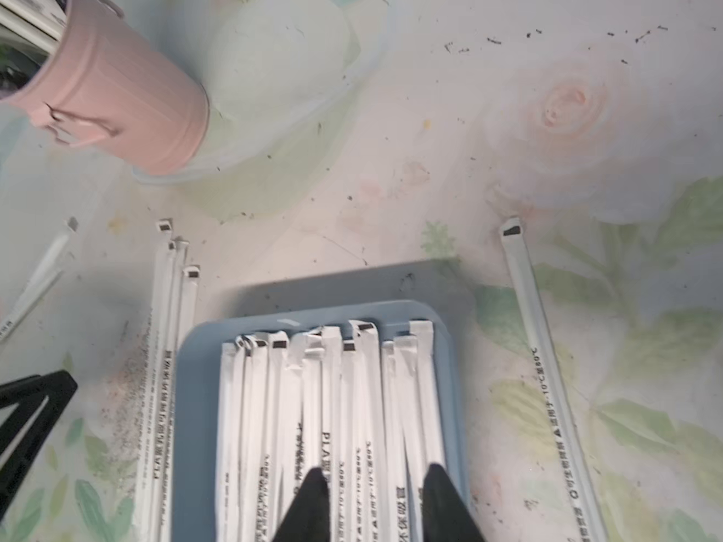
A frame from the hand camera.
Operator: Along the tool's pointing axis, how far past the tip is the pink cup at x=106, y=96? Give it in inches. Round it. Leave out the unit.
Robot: 9
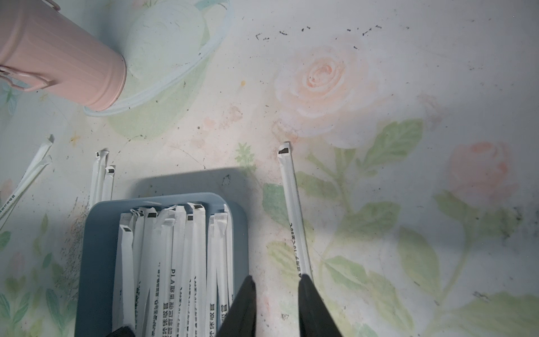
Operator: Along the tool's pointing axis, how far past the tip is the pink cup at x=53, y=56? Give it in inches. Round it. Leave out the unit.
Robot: 7
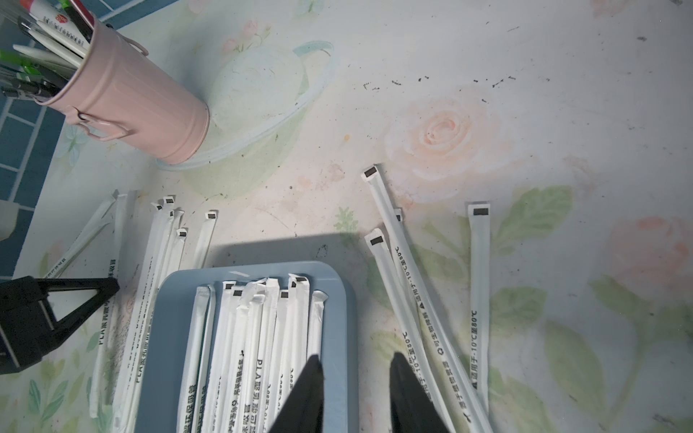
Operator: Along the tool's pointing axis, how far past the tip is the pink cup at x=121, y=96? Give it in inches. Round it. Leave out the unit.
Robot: 8
